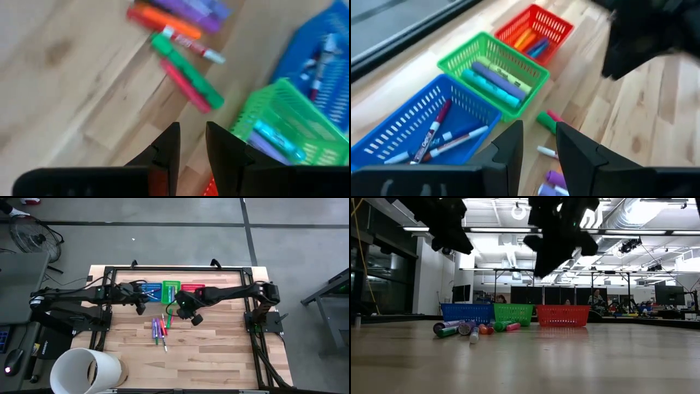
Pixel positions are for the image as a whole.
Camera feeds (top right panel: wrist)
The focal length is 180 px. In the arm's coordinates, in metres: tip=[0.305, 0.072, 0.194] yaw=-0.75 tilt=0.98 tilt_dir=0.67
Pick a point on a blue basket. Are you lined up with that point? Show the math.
Blue basket: at (383, 135)
Spot straight below the gripper: (506, 184)
Offset right in the picture ~ -0.163 m
Offset up in the picture ~ 0.043 m
Picture right, in the arm's axes = (cos(yaw), sin(yaw)) = (cos(-0.75), sin(-0.75)) = (0.732, -0.682)
Picture up, in the arm's axes = (-sin(yaw), cos(yaw)) = (0.682, 0.732)
Move = offset right * picture right + offset up * picture up = -0.163 * (0.732, -0.682) + 0.043 * (0.682, 0.732) = (-0.090, 0.143) m
Target = tip + move = (0.305, 0.072) + (-0.090, 0.143) = (0.215, 0.215) m
Length of the move = sqrt((-0.090)**2 + 0.143**2) = 0.169 m
Lined up (within 0.02 m)? 0.169 >= 0.02, so no
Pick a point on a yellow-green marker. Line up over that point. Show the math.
Yellow-green marker: at (509, 78)
Spot straight below the gripper: (506, 184)
Offset right in the picture ~ -0.009 m
Offset up in the picture ~ 0.176 m
Picture right, in the arm's axes = (cos(yaw), sin(yaw)) = (cos(-0.75), sin(-0.75)) = (0.732, -0.682)
Picture up, in the arm's axes = (-sin(yaw), cos(yaw)) = (0.682, 0.732)
Move = offset right * picture right + offset up * picture up = -0.009 * (0.732, -0.682) + 0.176 * (0.682, 0.732) = (0.113, 0.135) m
Target = tip + move = (0.305, 0.072) + (0.113, 0.135) = (0.418, 0.207) m
Length of the move = sqrt(0.113**2 + 0.135**2) = 0.176 m
Lined up already (within 0.02 m)? 0.176 >= 0.02, so no
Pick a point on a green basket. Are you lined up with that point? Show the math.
Green basket: at (460, 54)
Spot straight below the gripper: (506, 184)
Offset right in the picture ~ -0.099 m
Offset up in the picture ~ 0.190 m
Picture right, in the arm's axes = (cos(yaw), sin(yaw)) = (cos(-0.75), sin(-0.75)) = (0.732, -0.682)
Picture up, in the arm's axes = (-sin(yaw), cos(yaw)) = (0.682, 0.732)
Move = offset right * picture right + offset up * picture up = -0.099 * (0.732, -0.682) + 0.190 * (0.682, 0.732) = (0.057, 0.207) m
Target = tip + move = (0.305, 0.072) + (0.057, 0.207) = (0.362, 0.279) m
Length of the move = sqrt(0.057**2 + 0.207**2) = 0.215 m
Lined up (within 0.02 m)? 0.215 >= 0.02, so no
